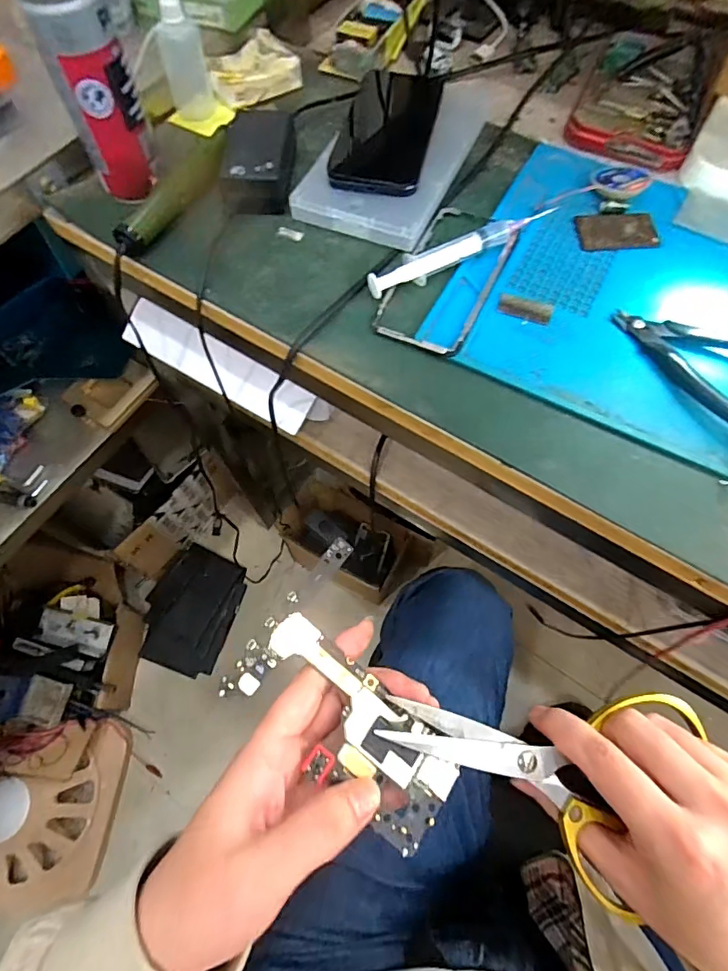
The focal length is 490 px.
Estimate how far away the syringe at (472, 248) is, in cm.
36.7
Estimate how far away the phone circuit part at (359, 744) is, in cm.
24.4
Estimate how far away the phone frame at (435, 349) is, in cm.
36.5
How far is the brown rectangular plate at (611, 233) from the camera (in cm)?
38.4
